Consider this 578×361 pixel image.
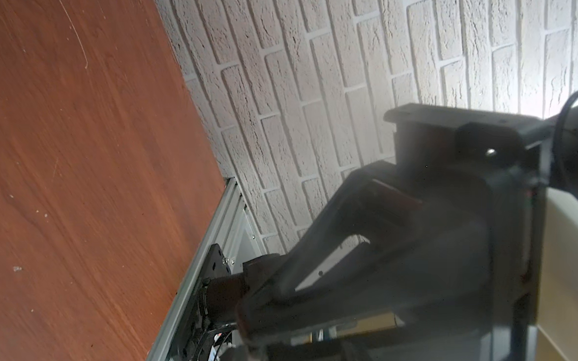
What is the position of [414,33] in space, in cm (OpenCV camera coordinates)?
(23.0, -25.1, 58.9)

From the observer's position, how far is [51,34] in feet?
1.085

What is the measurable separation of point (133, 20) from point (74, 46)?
0.493 ft

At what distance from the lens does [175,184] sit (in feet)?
1.633

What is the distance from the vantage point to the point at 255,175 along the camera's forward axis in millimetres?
738

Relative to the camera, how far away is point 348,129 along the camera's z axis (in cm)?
67.9

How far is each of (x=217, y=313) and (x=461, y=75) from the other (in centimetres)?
57.8

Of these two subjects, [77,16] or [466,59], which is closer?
[77,16]

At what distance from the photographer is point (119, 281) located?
0.348 meters

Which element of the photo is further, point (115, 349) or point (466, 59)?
point (466, 59)

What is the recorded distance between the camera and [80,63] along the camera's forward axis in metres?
0.362

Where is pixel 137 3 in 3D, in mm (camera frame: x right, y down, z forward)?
(-231, -254, 503)

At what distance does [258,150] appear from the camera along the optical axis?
715mm

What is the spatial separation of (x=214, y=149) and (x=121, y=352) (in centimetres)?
44.9

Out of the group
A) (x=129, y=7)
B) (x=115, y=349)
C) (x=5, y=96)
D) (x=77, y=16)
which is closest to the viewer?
(x=5, y=96)

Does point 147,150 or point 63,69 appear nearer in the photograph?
point 63,69

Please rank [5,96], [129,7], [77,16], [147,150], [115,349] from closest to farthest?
1. [5,96]
2. [115,349]
3. [77,16]
4. [147,150]
5. [129,7]

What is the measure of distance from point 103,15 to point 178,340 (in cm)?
38.6

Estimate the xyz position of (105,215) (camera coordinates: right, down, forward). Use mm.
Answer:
(-189, 33, 348)

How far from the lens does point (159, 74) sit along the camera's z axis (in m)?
0.518

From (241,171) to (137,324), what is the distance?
41.6 centimetres

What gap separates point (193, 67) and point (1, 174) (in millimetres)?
440

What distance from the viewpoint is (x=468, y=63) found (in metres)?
0.604
